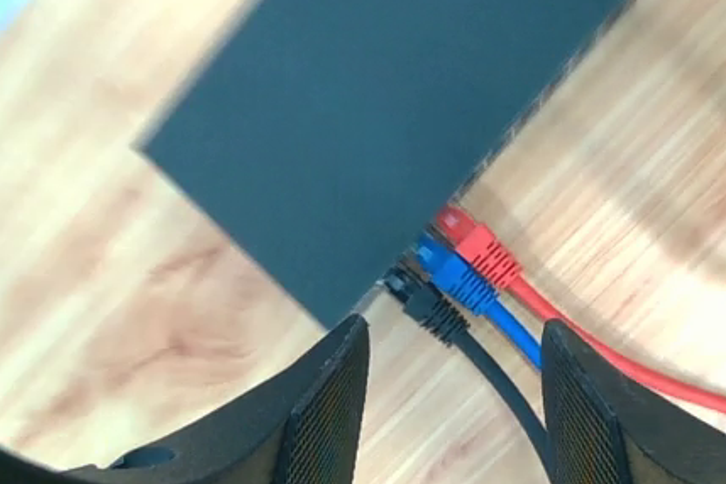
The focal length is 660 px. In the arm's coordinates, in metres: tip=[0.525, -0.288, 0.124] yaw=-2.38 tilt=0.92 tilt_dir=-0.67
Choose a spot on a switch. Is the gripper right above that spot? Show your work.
Switch: pixel (386, 78)
Where the gripper would land: (499, 322)
Error right in the image ≈ -0.037 m
Error up in the image ≈ 0.082 m
Image right, in the arm's axes = (cos(yaw), sin(yaw)) = (cos(-2.38), sin(-2.38)) = (-0.724, -0.690)
Image up, in the arm's axes = (-sin(yaw), cos(yaw)) = (0.690, -0.724)
Move = error right * image right + error up * image up = -0.037 * (-0.724, -0.690) + 0.082 * (0.690, -0.724) = (0.083, -0.034) m
Target = tip + move = (0.525, -0.288) + (0.083, -0.034) = (0.608, -0.322) m
Distance to move = sqrt(0.083^2 + (-0.034)^2) = 0.090 m
Lined up (within 0.02 m)? 0.090 >= 0.02, so no
